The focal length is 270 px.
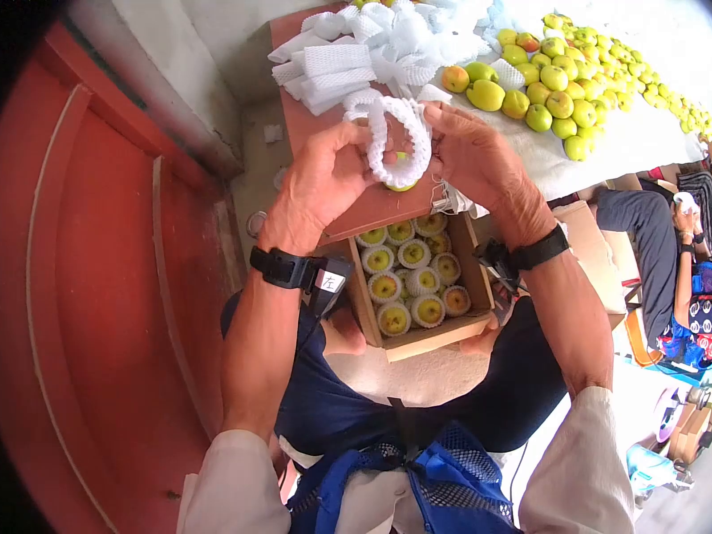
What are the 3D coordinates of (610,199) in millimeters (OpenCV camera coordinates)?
(743, -212, 523)

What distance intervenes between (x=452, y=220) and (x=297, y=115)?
1.540 feet

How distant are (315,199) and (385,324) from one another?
0.443 metres

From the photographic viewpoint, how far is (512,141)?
1.429 ft

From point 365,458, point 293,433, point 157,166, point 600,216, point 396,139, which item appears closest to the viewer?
point 396,139

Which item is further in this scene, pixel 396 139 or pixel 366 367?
pixel 366 367

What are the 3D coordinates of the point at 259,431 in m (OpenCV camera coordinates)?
(-0.121, 0.194, 0.270)

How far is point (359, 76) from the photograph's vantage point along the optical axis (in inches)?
16.71

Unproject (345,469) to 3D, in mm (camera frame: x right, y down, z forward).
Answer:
(-18, 215, 234)

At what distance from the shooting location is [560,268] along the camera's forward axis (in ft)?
0.748

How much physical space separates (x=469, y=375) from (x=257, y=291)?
0.753 meters

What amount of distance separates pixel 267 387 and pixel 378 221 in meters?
0.296

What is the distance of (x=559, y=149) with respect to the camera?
0.429m

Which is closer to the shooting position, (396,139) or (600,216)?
(396,139)

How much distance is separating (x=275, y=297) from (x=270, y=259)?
0.041 meters

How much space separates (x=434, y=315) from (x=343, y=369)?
35.2 centimetres

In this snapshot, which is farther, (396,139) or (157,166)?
(157,166)

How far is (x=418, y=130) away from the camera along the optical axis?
0.729ft

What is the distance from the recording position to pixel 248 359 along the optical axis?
27.0 cm

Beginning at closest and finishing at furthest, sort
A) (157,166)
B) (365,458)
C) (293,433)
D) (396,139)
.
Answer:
(396,139)
(365,458)
(293,433)
(157,166)

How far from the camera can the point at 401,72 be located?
1.390ft

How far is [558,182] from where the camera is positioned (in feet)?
1.374

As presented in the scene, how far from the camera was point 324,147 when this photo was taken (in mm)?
236
